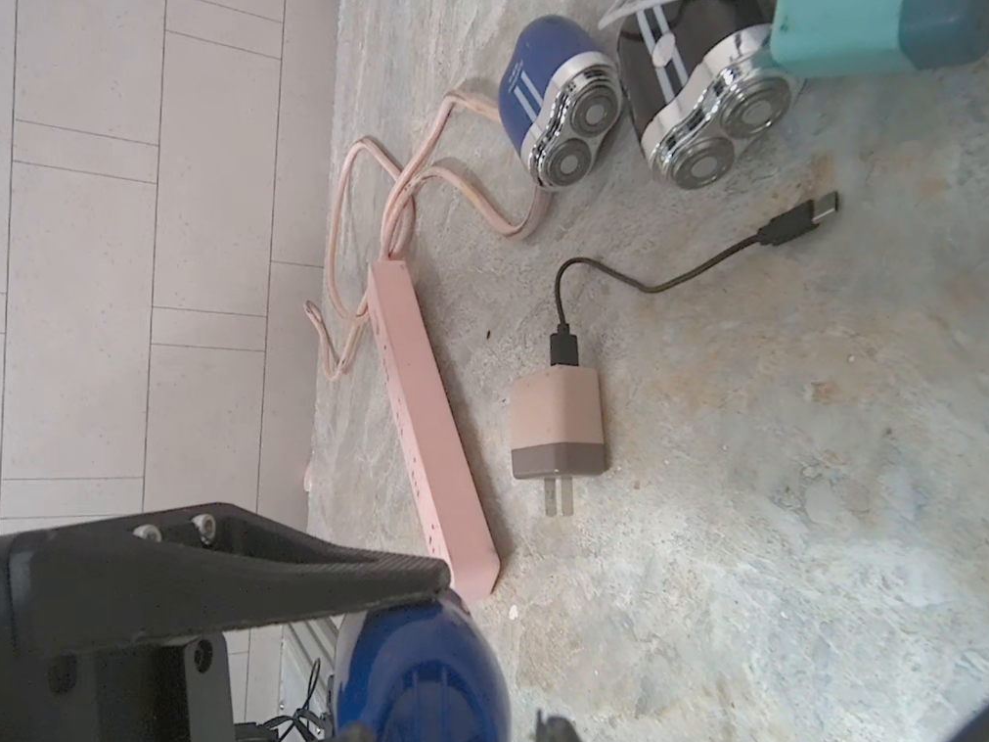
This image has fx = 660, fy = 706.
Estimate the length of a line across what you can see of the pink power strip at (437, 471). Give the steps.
True span: about 22.5 cm
Edges: (372, 262), (478, 600)
Span in the image = sqrt((478 - 372)^2 + (600 - 262)^2) = 354 px
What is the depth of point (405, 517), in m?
0.493
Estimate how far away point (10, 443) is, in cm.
65.6
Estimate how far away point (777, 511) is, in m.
0.217
